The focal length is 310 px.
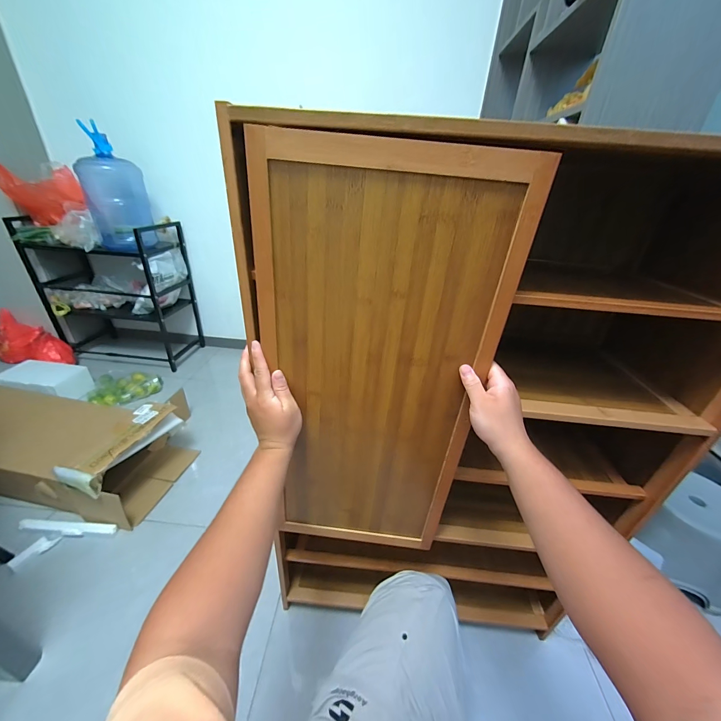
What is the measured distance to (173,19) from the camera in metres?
1.313

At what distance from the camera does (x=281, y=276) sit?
1.233 feet

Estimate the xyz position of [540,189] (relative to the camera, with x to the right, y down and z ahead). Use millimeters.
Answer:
(179, -170, 308)

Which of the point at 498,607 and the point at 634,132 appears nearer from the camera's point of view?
the point at 634,132

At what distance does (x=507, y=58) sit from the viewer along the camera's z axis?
113.7 centimetres

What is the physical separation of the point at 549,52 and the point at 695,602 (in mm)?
1688

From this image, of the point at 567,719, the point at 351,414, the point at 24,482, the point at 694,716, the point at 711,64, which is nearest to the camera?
the point at 694,716

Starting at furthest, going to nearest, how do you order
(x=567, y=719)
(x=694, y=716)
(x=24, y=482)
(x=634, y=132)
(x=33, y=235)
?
(x=33, y=235) → (x=24, y=482) → (x=567, y=719) → (x=634, y=132) → (x=694, y=716)

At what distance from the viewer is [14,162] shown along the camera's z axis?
4.193 ft

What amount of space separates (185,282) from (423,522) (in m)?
1.743

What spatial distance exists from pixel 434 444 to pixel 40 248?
204.3cm

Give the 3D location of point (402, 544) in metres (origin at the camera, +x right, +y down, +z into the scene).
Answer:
(0.080, 0.351, 0.592)

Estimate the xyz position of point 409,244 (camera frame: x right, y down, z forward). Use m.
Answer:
(0.055, -0.129, 0.347)

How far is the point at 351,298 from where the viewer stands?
0.380 meters

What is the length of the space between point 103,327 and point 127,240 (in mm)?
794

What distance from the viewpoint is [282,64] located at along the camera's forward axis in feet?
4.999

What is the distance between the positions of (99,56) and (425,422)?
2006 millimetres

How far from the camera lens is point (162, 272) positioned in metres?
1.520

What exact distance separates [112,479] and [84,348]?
1.166 metres

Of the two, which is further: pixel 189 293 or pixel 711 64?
pixel 189 293

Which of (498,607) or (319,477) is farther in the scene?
(498,607)

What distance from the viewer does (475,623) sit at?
31.37 inches

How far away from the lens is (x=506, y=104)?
46.85 inches
